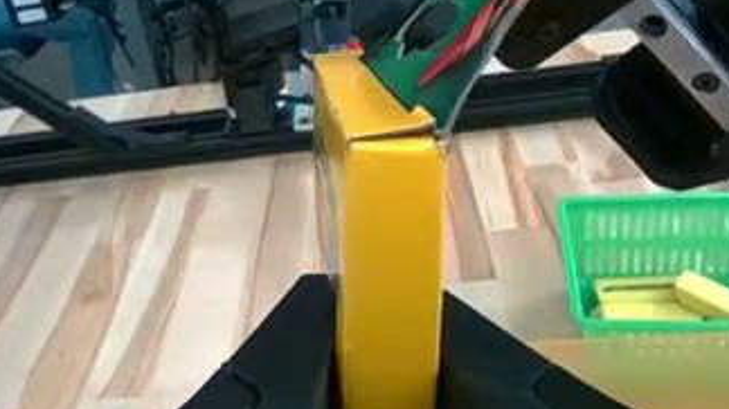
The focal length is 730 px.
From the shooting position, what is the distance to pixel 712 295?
0.425 metres

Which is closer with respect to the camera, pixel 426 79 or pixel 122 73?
pixel 426 79

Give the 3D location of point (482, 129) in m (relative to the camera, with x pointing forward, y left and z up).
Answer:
(0.658, -0.102, 0.067)

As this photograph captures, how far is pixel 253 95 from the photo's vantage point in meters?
0.649

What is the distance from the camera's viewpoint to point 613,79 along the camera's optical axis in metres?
0.209

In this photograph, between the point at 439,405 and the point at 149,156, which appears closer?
the point at 439,405

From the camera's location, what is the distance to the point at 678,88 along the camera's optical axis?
0.199 metres

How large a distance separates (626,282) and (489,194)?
0.468 ft

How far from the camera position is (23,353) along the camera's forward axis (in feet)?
1.569

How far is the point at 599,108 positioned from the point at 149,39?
5.936ft

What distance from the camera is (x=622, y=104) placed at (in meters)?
0.206

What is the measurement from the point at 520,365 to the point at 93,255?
0.539 metres

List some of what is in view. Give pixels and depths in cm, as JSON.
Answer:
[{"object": "green basket", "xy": [718, 250], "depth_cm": 45.3}]

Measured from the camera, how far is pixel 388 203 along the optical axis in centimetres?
7.8

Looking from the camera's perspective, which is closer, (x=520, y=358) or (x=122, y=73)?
(x=520, y=358)

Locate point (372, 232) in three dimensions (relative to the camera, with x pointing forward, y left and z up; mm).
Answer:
(79, -1, -3)

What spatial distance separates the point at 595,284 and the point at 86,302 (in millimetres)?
345

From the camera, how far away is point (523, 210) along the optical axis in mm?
550
